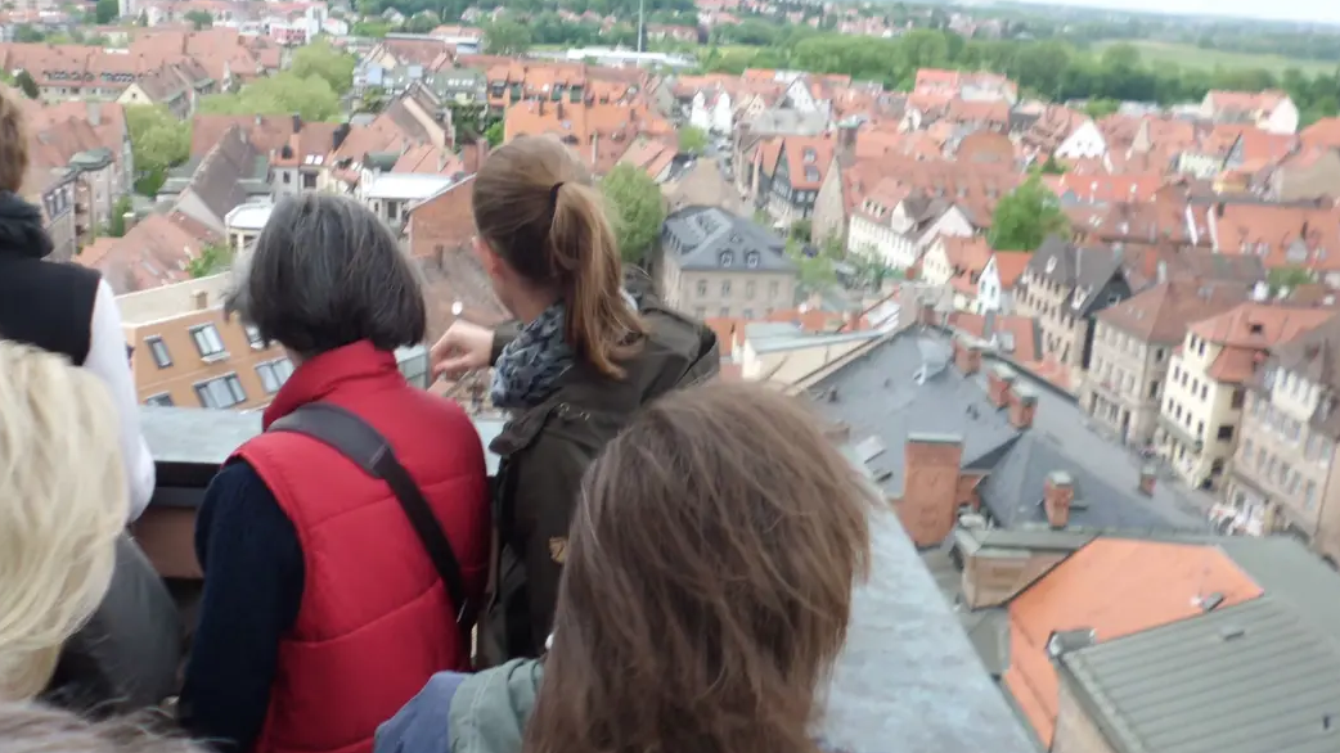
**Question:** Before the grasp: does the woman with ponytail at (556, 364) fit within a 0.21m grip aperture? Format: JSON
**Answer:** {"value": false}

**Question:** In three-dimensional space, how far apart are the woman with ponytail at (556, 364) and the gray patterned scarf at (535, 360)? (in m) Format: JSON
**Answer:** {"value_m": 0.03}

**Question:** What's the distance to the gray patterned scarf at (535, 360) from the camera position? (in m) Format: JSON
**Answer:** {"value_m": 2.45}

**Question:** Which lies at the greater depth: the woman with long brown hair at (668, 675) or the woman with ponytail at (556, 364)? Format: JSON
**Answer:** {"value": "woman with ponytail"}

